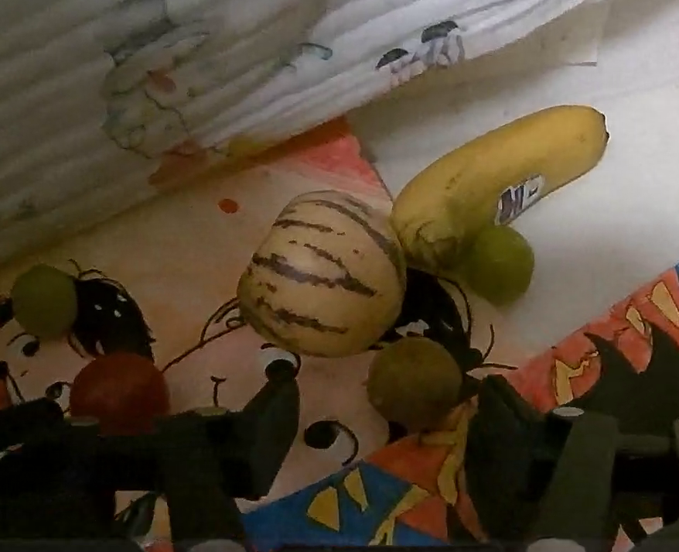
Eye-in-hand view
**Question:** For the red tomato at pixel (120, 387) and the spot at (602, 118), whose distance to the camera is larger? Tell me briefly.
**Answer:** The farther one is the spot at (602, 118).

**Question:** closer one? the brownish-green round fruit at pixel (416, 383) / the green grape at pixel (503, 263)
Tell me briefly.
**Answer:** The brownish-green round fruit, by the look of it.

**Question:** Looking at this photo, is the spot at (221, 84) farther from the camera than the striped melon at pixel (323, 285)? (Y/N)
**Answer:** Y

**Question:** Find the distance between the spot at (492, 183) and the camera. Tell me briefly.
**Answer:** Depth: 21.1 cm.

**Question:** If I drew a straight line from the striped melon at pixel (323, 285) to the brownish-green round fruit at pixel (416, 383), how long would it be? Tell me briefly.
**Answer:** It's about 3.8 cm.

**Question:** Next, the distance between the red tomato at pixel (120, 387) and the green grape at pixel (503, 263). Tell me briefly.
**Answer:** Best guess: 13.1 cm.

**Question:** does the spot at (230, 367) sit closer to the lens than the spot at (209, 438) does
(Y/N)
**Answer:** N

